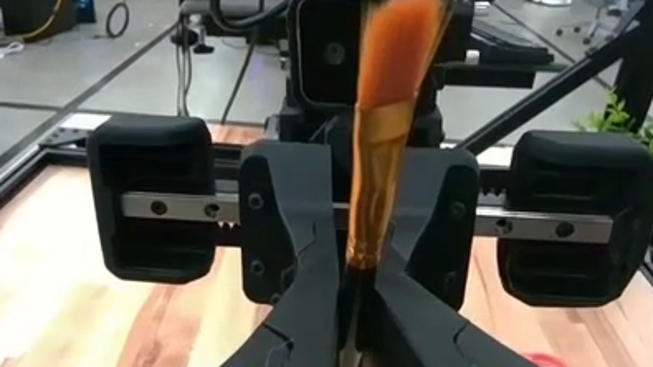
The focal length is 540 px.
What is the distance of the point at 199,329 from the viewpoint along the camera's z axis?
46.7 cm

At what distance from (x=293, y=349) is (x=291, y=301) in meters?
0.016

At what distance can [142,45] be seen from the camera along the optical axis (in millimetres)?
4475

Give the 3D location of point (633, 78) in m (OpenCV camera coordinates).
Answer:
(0.349, -0.119, 0.623)

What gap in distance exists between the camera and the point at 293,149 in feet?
0.573

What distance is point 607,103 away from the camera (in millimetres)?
621

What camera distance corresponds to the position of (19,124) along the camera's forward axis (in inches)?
114.31

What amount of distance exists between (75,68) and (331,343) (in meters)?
4.280

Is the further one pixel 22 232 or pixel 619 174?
pixel 22 232

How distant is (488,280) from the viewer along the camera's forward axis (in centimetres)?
56.7

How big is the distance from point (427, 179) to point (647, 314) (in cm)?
48.6

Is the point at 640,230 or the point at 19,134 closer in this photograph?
the point at 640,230

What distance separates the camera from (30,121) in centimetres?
296.0

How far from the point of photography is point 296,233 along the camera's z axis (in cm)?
15.5

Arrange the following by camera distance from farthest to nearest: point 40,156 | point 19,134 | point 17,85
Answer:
point 17,85
point 19,134
point 40,156

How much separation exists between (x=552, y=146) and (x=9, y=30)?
5091 millimetres

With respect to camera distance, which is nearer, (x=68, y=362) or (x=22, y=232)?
(x=68, y=362)

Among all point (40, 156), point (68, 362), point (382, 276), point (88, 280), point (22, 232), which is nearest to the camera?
point (382, 276)

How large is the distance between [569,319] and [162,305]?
38.6 centimetres

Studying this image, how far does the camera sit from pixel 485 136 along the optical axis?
2.220 feet

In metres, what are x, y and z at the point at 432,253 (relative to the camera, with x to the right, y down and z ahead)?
(0.034, 0.023, 0.176)

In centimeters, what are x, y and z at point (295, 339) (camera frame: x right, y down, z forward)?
(-0.4, 2.0, 7.0)

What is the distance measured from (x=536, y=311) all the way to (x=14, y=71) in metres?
4.056
